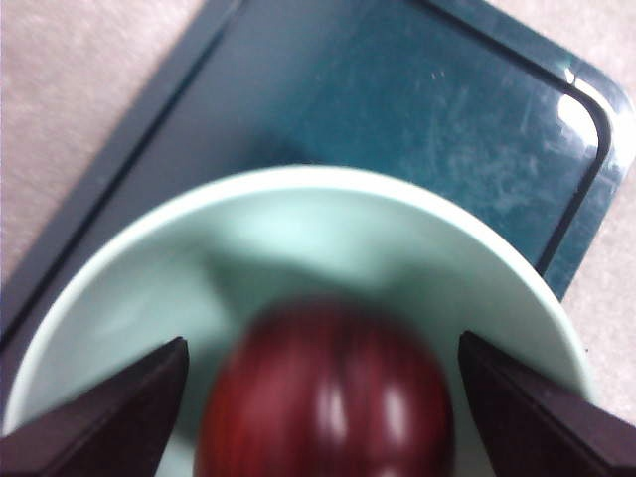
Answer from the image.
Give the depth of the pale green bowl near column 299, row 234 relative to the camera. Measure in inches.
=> 5.3
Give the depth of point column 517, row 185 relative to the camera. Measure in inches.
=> 6.5
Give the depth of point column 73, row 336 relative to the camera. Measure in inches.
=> 4.0
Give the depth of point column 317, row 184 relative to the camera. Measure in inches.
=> 4.5
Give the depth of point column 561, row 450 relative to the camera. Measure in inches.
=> 3.0
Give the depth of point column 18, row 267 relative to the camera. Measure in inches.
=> 6.0
